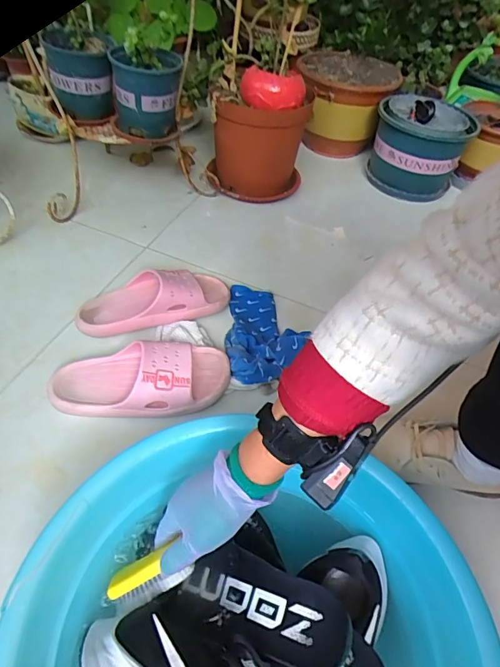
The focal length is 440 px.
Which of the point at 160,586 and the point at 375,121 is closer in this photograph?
the point at 160,586

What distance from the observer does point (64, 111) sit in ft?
2.581

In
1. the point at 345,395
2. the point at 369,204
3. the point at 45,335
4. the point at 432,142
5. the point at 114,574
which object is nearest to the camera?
the point at 345,395

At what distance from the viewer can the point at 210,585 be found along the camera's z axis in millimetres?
469

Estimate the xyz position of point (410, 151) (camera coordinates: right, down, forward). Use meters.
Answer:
(0.373, -0.424, 1.015)

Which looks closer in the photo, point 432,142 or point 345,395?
point 345,395

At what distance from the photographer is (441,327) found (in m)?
0.304

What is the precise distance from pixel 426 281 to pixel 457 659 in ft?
1.080

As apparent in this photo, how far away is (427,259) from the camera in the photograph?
0.311 metres

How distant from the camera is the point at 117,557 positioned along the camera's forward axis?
45.9cm

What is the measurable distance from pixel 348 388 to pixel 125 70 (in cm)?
66.6

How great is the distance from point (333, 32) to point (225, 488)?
4.524 feet

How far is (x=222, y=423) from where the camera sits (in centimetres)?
49.0

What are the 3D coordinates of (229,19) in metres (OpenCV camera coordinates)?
(-0.058, -0.863, 1.203)

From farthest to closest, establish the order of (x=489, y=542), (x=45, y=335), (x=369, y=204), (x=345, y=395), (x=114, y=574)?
(x=369, y=204)
(x=45, y=335)
(x=489, y=542)
(x=114, y=574)
(x=345, y=395)

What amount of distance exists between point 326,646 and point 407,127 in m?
1.019

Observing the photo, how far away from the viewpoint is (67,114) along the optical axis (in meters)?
0.793

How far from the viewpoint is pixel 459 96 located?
120.6 cm

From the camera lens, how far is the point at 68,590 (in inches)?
15.65

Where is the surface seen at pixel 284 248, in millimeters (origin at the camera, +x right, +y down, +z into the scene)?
(75, -184, 947)

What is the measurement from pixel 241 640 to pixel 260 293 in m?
0.550

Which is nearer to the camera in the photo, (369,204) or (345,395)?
(345,395)

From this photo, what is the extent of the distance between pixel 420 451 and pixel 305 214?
656 mm
